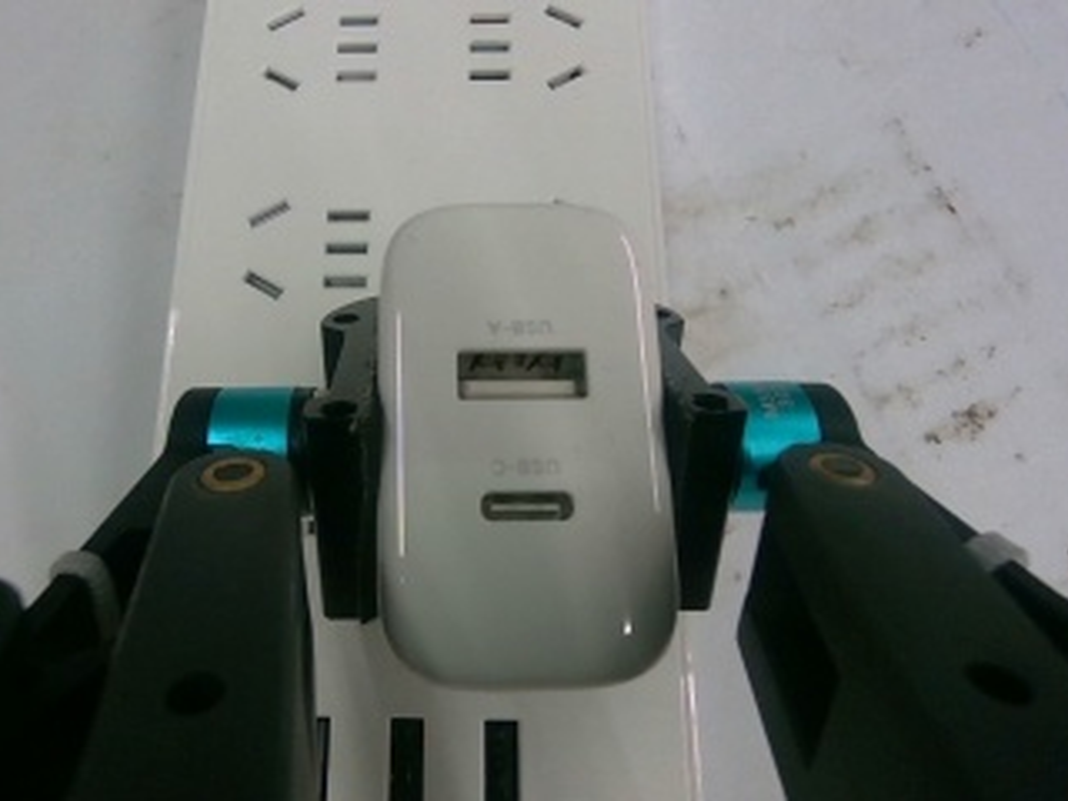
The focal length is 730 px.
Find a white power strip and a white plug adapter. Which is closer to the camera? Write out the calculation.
White power strip: at (392, 108), depth ≈ 13.4 cm
White plug adapter: at (528, 562), depth ≈ 8.3 cm
Compare the depths: 8.3 < 13.4
Answer: white plug adapter
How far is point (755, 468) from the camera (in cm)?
8.7
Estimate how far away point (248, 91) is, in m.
0.14
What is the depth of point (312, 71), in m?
0.14
